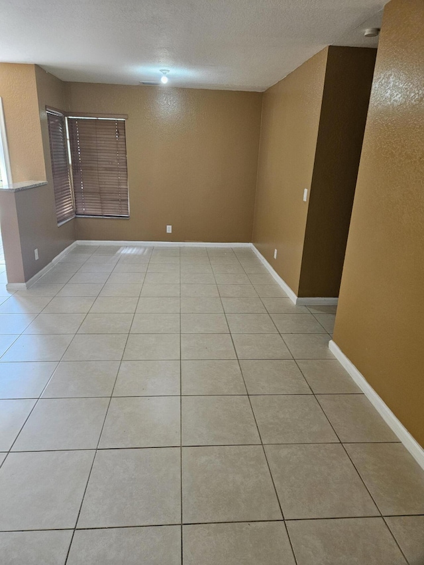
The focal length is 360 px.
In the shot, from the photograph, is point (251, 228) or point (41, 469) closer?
point (41, 469)

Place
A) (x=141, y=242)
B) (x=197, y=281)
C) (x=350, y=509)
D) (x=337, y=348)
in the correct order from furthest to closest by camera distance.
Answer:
(x=141, y=242), (x=197, y=281), (x=337, y=348), (x=350, y=509)

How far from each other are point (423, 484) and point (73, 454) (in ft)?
5.46

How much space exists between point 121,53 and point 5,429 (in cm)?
327

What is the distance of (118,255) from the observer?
5.18m

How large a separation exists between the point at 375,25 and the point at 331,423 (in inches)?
102

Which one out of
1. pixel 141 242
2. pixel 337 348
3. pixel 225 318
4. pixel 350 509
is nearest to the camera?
pixel 350 509

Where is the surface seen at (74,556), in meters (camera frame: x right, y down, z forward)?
(-0.51, 1.01, 1.34)

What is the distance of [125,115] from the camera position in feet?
16.8

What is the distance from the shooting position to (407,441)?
1.90 m

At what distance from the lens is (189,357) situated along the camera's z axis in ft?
8.74

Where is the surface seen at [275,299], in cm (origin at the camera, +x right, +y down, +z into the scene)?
(67, 18, 380)

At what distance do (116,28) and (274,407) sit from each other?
2.88 m

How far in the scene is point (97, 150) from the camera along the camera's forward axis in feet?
17.3

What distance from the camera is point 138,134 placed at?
5234 millimetres

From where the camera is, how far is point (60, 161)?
16.2 ft

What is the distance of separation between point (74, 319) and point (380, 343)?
243 cm

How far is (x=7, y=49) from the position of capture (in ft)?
10.8

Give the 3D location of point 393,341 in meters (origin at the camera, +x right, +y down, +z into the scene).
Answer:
(1.01, 0.33, 2.03)

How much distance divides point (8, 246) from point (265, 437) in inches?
122

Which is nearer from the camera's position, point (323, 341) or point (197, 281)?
point (323, 341)

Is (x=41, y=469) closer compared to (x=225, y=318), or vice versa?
(x=41, y=469)

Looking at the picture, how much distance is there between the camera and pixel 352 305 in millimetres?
2533
